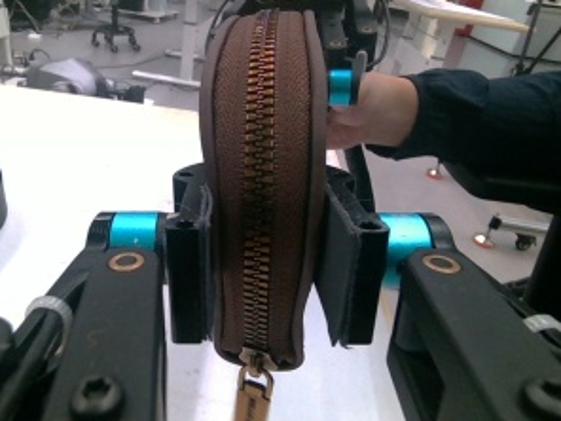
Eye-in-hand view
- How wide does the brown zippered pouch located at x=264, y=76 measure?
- 2.3cm.
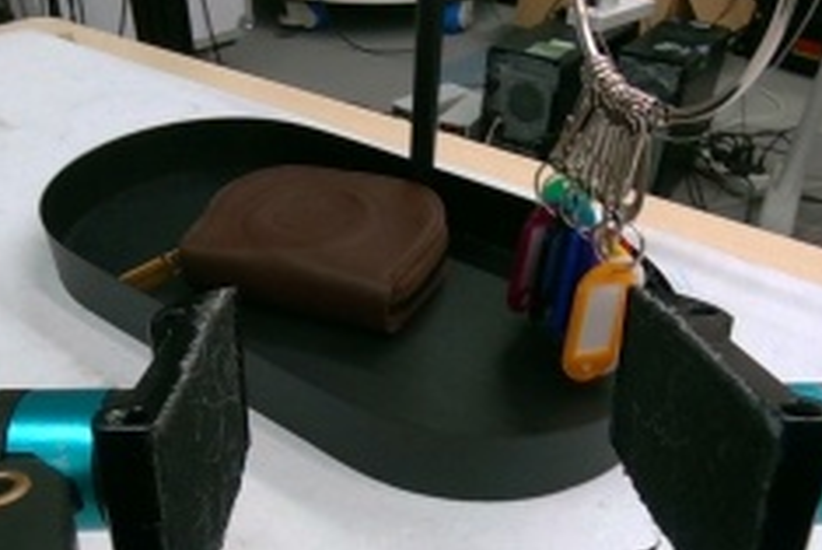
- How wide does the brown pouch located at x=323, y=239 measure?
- 10.9cm.
